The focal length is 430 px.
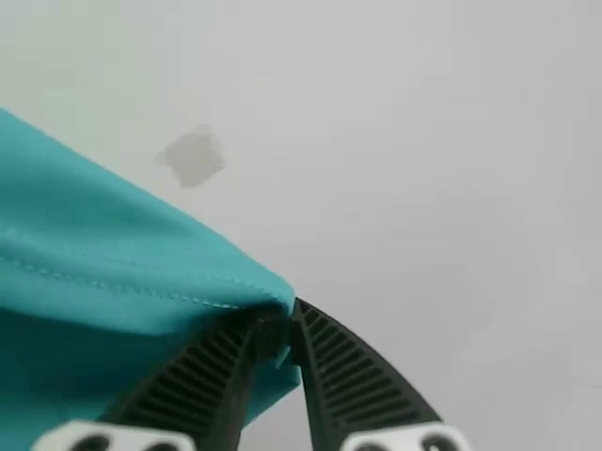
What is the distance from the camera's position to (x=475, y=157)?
308 millimetres

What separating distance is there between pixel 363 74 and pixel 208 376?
248mm

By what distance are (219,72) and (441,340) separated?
24.7cm

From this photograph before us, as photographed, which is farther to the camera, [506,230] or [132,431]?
[506,230]

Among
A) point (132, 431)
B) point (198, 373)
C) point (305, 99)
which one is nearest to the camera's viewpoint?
point (132, 431)

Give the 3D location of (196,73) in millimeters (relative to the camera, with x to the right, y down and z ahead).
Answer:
(-66, -97, 280)

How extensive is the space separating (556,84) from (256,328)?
308mm

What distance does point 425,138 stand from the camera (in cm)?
30.2

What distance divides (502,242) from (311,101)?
17.4 centimetres

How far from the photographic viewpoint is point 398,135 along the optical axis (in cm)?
29.9

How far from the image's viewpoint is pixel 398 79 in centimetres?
29.5

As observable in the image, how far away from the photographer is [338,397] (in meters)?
0.09

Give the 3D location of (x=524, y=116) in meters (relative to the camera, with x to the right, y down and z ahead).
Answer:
(0.164, -0.076, 0.310)

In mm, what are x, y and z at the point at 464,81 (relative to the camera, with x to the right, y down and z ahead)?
(118, -99, 302)

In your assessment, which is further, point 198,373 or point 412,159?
point 412,159

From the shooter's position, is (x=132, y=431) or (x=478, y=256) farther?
(x=478, y=256)

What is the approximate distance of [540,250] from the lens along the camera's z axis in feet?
1.05

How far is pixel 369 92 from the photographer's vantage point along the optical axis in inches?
11.57

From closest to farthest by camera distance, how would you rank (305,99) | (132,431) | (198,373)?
(132,431) → (198,373) → (305,99)

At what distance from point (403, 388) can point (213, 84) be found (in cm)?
24.3

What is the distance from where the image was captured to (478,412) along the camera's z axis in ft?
1.07

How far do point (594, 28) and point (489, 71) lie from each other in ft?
0.30

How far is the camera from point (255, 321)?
0.377ft
